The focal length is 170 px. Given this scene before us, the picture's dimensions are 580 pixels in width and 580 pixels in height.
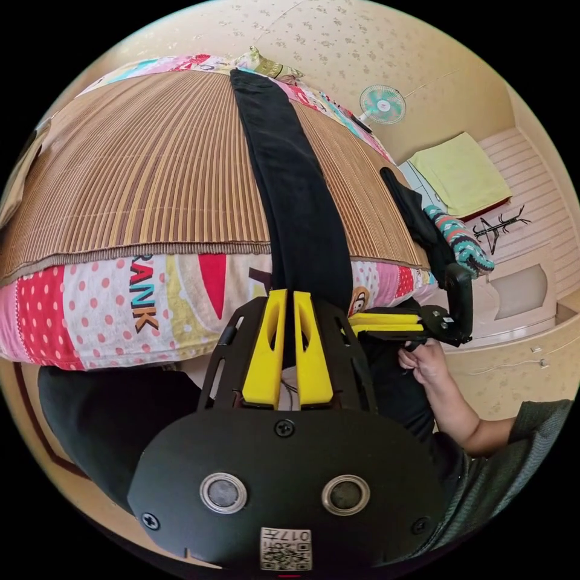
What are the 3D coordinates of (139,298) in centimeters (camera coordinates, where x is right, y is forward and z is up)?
(-13.6, 11.5, -0.2)

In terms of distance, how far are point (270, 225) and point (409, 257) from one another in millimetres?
493

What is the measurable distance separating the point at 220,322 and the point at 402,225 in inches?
25.38

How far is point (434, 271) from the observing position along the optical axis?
62.2 centimetres

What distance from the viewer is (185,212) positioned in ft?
0.479

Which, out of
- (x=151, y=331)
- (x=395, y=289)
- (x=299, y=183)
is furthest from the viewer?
(x=395, y=289)

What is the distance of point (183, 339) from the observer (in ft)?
0.475

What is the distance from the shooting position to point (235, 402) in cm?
5.8

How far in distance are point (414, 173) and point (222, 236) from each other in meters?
2.288

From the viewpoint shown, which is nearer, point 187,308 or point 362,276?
point 187,308

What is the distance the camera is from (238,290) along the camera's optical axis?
0.169 metres

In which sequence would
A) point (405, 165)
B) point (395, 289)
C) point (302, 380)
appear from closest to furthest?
1. point (302, 380)
2. point (395, 289)
3. point (405, 165)

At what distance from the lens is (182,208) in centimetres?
14.5

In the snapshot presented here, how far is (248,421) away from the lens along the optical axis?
0.047 m

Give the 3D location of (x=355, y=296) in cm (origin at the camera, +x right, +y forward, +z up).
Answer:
(10.9, 28.4, -0.1)

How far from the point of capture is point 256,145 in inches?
8.05

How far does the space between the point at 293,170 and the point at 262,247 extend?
0.504 feet

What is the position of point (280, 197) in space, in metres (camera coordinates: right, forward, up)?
(-0.016, 0.200, 0.127)

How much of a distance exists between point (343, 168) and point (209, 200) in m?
0.421

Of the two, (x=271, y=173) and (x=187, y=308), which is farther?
(x=271, y=173)

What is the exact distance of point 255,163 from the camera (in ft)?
0.670

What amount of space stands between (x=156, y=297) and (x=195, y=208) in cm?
10.2

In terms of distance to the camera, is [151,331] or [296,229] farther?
[296,229]
